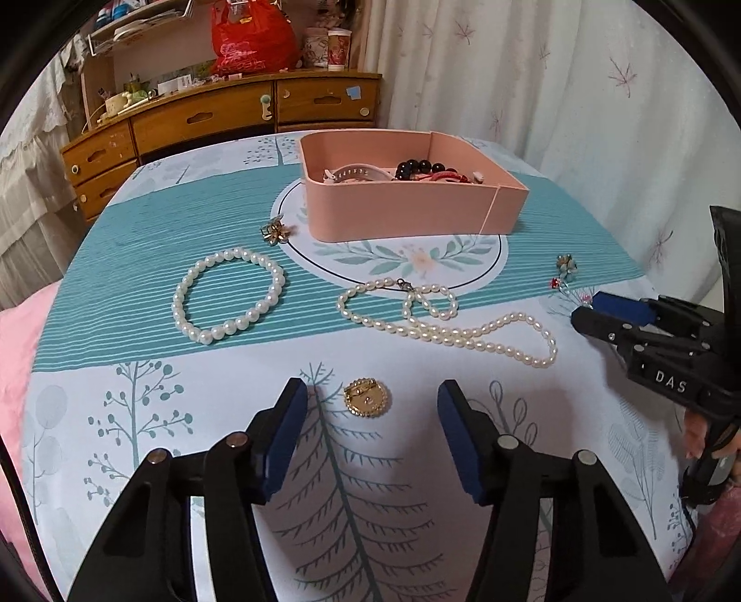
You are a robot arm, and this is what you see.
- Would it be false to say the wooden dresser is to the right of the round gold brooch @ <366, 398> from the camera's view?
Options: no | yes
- yes
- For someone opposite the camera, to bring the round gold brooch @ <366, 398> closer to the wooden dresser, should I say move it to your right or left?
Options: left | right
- right
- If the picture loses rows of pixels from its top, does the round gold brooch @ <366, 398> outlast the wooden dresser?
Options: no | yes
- yes
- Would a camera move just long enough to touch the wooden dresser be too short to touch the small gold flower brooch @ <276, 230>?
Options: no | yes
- no
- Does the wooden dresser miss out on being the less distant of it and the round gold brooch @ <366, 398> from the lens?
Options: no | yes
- yes
